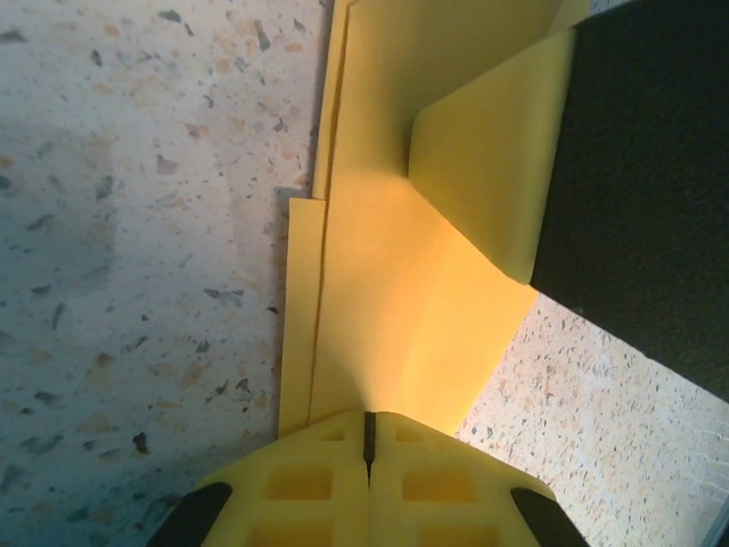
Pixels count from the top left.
which one is more distant the paper at (386,332) or the point at (679,391)
Return JSON.
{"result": "point at (679,391)"}
which one is more distant the point at (407,21) or the black bulk at (649,171)
Return JSON.
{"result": "point at (407,21)"}
which one is more distant the point at (138,148) or the point at (457,22)
Return JSON.
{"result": "point at (457,22)"}
Would you say the point at (263,258) lies more than 20 cm from where the camera is? Return JSON.
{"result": false}
